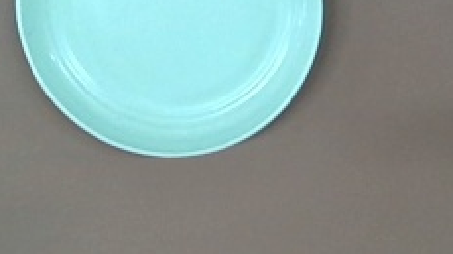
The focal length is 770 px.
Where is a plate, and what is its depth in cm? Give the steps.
Location: (168, 2)
Endpoints: (16, 5), (322, 5)
Size in pixels = 322 - 16 = 306 px
Real size: about 19.8 cm
Distance from the camera = focal length * real size / size in pixels = 770 * 19.8 / 306 = 49.8 cm
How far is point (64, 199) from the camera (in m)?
0.55
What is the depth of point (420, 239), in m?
0.55
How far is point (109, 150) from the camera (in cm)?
54.3
